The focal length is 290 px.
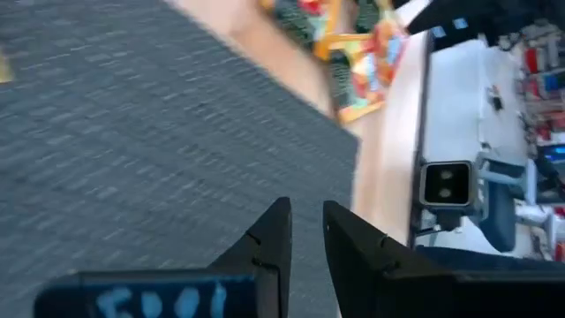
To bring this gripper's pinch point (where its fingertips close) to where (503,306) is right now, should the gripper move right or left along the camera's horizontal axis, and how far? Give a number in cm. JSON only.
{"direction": "right", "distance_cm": 1.9}

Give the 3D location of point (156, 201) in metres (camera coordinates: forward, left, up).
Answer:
(0.123, 0.056, -0.017)

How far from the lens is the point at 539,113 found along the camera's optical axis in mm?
4735

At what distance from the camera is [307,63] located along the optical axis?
0.20 meters

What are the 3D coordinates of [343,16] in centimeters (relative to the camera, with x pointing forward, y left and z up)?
(23.4, -4.8, 12.0)

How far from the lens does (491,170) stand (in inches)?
67.01

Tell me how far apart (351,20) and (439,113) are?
2.77m

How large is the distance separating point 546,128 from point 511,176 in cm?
425.8

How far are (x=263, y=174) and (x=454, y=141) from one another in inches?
123.13

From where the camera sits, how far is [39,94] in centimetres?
10.0

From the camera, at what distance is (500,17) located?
1.781 ft

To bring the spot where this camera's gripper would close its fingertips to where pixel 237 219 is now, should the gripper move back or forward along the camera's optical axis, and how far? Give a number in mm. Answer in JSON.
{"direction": "forward", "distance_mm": 40}

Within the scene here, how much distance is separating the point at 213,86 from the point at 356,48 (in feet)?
0.47

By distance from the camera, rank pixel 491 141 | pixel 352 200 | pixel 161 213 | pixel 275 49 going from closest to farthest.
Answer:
pixel 161 213, pixel 275 49, pixel 352 200, pixel 491 141

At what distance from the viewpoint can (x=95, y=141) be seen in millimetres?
110

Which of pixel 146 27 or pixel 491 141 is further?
pixel 491 141

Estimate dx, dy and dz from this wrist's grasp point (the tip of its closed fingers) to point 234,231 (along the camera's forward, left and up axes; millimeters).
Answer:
(38, 36, -17)

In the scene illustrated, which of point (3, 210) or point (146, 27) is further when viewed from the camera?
point (146, 27)

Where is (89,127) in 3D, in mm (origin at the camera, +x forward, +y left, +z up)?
(109, 75, 13)

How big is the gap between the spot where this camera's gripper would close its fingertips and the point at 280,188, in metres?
0.06

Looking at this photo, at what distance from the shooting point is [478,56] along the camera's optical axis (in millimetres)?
3637

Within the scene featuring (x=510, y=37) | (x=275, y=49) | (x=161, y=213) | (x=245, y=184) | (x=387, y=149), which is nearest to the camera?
(x=161, y=213)

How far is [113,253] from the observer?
11.1cm

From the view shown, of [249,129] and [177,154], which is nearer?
[177,154]

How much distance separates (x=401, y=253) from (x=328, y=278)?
0.456 feet

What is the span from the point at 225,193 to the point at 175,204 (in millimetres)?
26

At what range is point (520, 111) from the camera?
499.5 cm
